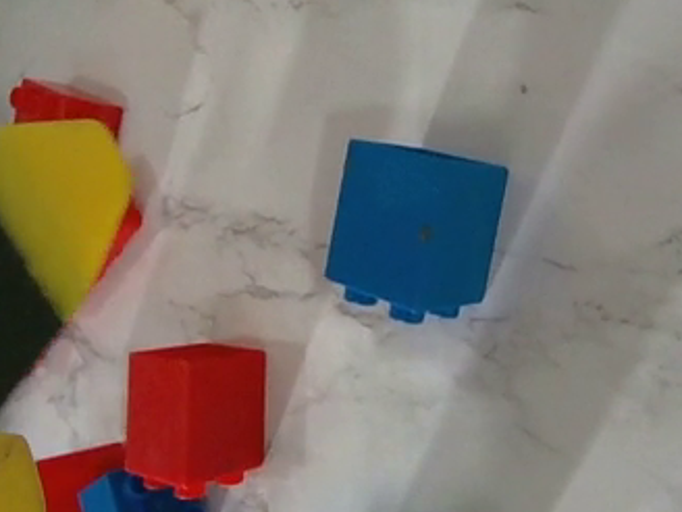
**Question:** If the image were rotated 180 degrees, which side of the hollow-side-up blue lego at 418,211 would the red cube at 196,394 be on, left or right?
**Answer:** right

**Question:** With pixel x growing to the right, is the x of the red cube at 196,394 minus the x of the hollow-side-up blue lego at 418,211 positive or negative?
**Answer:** negative

